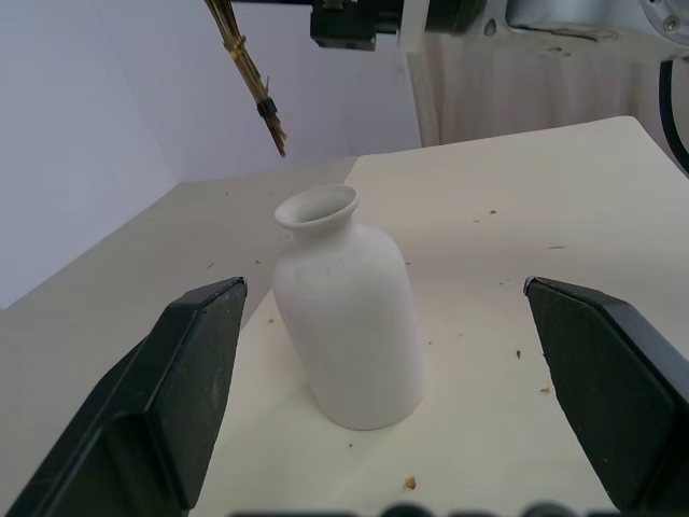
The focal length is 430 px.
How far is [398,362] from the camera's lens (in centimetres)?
25.6

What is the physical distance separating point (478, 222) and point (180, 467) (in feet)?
1.424

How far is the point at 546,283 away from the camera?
96mm

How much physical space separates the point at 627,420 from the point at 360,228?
0.176 meters

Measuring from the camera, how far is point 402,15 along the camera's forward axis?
183mm

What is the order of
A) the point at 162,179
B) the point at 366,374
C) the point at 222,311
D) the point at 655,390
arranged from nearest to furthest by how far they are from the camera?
the point at 655,390 < the point at 222,311 < the point at 366,374 < the point at 162,179

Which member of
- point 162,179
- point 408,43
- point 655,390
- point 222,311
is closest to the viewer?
point 655,390

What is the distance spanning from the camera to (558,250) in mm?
379

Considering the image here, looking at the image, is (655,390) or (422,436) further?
(422,436)

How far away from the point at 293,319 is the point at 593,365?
6.76 inches

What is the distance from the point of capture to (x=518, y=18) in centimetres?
17.2

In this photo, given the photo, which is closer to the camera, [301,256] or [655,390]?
[655,390]

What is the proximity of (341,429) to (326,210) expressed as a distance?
0.470 ft

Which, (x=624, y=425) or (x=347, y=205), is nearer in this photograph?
(x=624, y=425)

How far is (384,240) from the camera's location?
24.4 centimetres

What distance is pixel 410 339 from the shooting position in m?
0.265

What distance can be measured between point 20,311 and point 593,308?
0.686 m

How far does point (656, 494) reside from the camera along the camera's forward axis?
0.208ft

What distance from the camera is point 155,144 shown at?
0.828 m

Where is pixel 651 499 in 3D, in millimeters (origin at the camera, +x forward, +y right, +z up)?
(64, 47, -37)

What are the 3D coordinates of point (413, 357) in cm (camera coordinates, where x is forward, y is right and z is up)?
(26.9, 4.4, -6.1)

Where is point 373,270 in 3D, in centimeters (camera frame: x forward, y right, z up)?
(22.9, 1.5, -0.6)

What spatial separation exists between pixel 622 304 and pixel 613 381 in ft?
0.047
